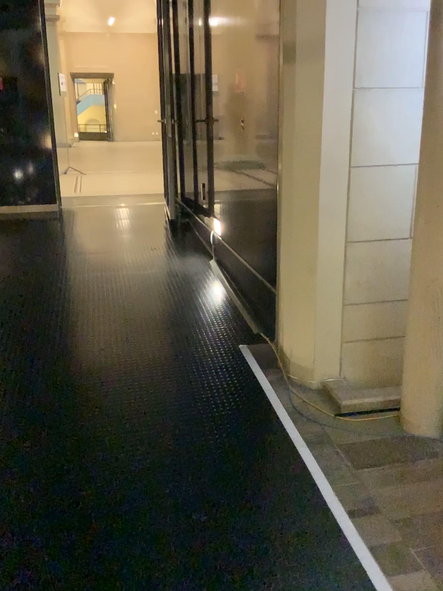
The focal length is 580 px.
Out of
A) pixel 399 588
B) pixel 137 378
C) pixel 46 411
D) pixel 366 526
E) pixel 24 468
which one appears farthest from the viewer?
pixel 137 378

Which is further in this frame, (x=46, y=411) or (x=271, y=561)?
(x=46, y=411)

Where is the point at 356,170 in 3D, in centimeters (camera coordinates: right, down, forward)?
(71, -66, 303)

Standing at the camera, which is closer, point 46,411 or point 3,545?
point 3,545

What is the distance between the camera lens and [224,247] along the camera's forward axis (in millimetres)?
4802

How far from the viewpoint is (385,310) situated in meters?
3.34

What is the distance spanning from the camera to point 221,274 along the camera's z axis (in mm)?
4685

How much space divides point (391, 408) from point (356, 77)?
5.67 ft

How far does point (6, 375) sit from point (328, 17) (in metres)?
2.51

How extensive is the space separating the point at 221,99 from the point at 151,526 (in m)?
2.98

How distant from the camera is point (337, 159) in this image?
299 centimetres

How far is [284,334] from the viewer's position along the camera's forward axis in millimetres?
3426

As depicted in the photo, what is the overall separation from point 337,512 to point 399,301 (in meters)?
1.46

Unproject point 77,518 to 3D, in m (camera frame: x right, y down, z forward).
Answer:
(-0.54, 0.83, 2.22)

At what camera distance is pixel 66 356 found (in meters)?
3.41

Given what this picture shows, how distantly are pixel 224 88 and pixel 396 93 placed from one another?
4.85 feet

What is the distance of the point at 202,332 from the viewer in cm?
373

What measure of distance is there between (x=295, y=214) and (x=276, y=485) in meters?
1.41

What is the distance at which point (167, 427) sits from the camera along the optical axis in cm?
276

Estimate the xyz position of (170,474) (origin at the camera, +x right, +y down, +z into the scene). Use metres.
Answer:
(-0.21, 0.74, 2.46)

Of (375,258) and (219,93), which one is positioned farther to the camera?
(219,93)

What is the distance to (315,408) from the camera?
316cm

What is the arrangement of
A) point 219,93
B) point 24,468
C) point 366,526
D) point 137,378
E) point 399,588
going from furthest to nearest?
point 219,93, point 137,378, point 24,468, point 366,526, point 399,588
